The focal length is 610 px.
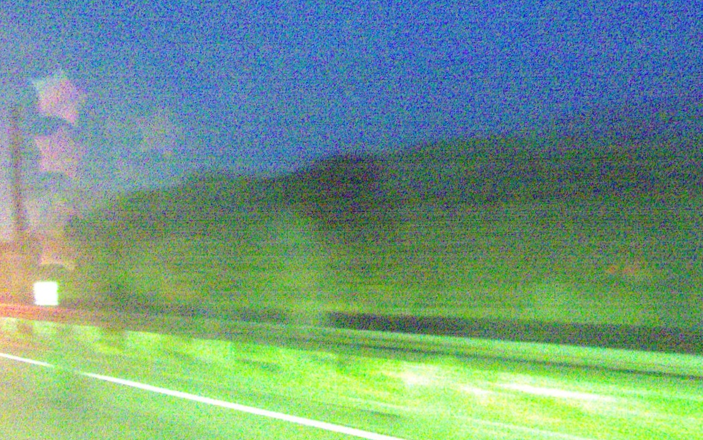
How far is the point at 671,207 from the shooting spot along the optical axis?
19.7 ft

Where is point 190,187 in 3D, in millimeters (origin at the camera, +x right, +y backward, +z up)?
(-2821, -10773, 550)

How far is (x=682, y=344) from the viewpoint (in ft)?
19.2

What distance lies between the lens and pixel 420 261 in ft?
25.7

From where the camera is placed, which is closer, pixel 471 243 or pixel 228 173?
pixel 471 243

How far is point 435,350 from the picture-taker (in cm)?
661

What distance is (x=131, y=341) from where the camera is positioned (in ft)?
39.2

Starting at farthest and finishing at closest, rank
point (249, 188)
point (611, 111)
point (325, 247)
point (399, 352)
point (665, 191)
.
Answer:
point (249, 188)
point (325, 247)
point (399, 352)
point (611, 111)
point (665, 191)

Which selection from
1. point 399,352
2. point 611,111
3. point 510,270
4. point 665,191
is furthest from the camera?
point 399,352

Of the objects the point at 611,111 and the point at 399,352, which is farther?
the point at 399,352

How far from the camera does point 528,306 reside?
22.5 ft

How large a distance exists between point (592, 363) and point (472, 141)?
10.1 feet

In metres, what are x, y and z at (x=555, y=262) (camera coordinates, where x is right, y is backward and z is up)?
(2.23, -6.71, -0.45)

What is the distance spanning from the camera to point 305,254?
29.9 ft

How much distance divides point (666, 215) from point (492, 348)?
2.09m

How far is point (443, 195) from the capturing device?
7.57 m

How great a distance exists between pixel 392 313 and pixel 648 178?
11.1 ft

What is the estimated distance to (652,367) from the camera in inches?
202

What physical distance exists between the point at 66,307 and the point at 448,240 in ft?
34.8

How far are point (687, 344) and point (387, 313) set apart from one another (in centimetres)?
354

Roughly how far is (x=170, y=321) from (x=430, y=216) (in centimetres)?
448

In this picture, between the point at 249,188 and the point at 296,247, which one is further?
the point at 249,188

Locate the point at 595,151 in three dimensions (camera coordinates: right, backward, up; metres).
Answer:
(2.58, -6.60, 0.70)
